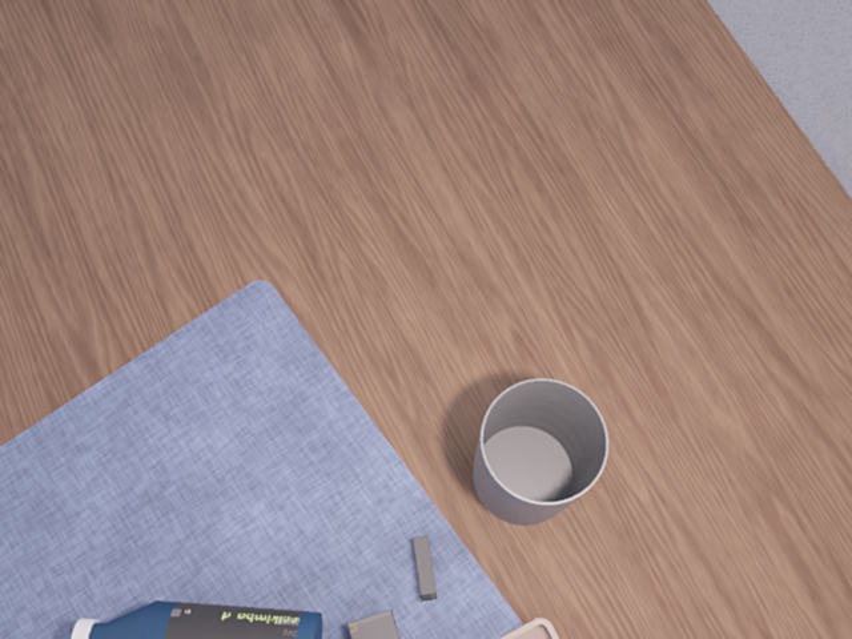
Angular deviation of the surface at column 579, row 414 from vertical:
0 degrees
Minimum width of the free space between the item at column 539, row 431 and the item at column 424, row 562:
5.9 centimeters
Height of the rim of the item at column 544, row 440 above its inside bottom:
15.0 centimeters
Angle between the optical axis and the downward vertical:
20 degrees
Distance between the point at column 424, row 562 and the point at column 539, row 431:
16.4 centimeters
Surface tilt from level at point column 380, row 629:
0 degrees
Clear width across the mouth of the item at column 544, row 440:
9.6 centimeters
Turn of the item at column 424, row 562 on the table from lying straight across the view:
82 degrees
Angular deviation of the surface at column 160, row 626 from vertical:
66 degrees
